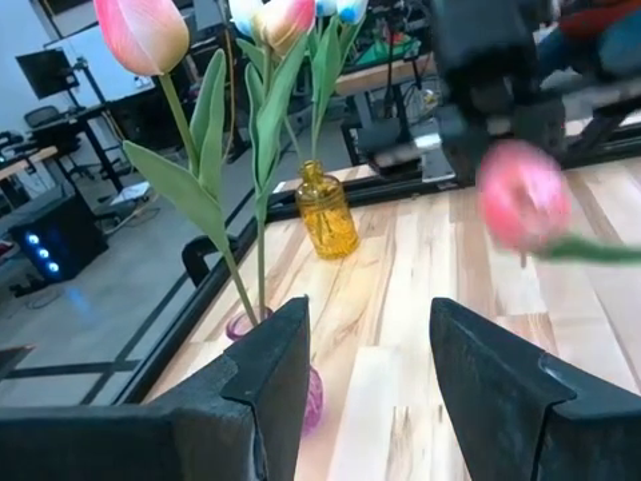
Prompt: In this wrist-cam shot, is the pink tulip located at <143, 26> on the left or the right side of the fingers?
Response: Left.

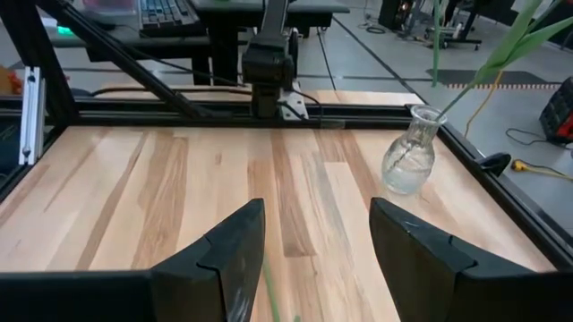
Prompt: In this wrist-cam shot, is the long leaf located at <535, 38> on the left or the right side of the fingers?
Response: Right.

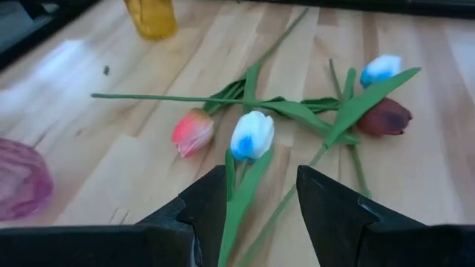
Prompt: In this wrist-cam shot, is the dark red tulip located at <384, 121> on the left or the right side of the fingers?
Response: Right.

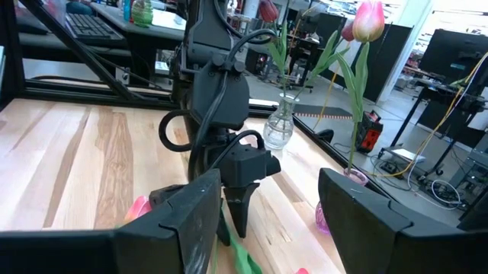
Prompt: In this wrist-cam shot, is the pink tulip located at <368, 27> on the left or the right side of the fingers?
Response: Right.

